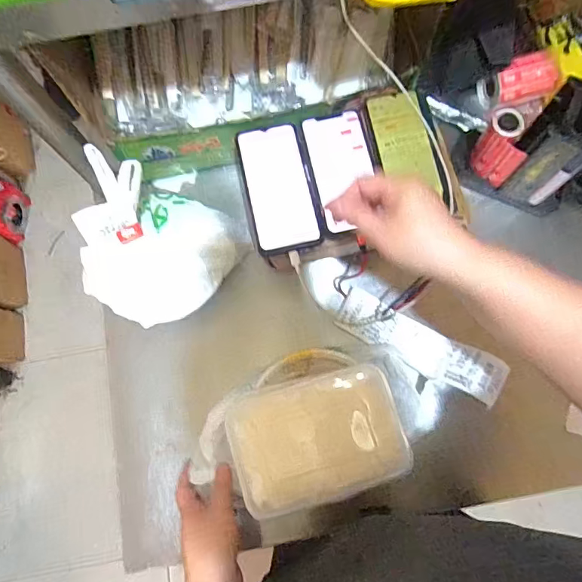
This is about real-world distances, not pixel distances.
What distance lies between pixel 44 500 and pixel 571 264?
1.413m

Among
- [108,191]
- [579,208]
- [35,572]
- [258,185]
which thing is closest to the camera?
[108,191]

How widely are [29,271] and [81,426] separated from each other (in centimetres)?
51.2

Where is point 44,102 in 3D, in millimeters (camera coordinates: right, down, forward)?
(-253, -193, 452)

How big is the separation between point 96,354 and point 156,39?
3.514 feet

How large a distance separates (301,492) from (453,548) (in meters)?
0.161

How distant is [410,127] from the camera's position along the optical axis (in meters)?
0.528

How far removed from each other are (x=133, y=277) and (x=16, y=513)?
1101 mm

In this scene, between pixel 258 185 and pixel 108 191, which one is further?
pixel 258 185

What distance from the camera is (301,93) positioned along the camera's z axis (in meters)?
0.578

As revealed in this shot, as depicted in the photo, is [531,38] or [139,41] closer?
[139,41]

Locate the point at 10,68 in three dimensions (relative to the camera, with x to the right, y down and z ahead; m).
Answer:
(-0.259, -0.205, 0.406)

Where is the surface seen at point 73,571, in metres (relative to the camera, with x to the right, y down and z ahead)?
(-0.597, 0.771, 1.210)

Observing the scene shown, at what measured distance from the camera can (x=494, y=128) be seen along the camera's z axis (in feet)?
1.745

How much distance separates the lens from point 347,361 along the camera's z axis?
0.499m

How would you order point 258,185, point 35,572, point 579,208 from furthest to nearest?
point 35,572 > point 579,208 > point 258,185

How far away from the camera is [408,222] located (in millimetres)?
347

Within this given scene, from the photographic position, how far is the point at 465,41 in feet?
1.912

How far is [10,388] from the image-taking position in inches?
50.76

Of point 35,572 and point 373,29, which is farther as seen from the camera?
point 35,572

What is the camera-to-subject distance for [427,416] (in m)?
0.519

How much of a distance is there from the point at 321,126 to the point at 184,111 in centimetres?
19.1

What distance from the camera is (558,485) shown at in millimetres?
584
